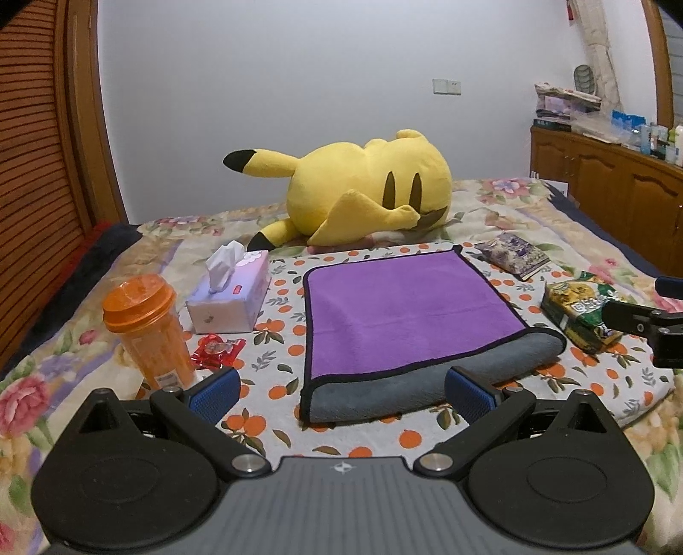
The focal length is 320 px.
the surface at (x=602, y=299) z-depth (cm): 36.1
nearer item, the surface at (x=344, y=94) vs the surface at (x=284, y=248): surface at (x=284, y=248)
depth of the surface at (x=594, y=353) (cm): 32.0
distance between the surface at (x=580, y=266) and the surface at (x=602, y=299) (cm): 22.5
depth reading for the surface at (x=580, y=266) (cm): 54.1
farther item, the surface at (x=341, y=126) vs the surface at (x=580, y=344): surface at (x=341, y=126)
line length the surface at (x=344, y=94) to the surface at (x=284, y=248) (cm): 122.3
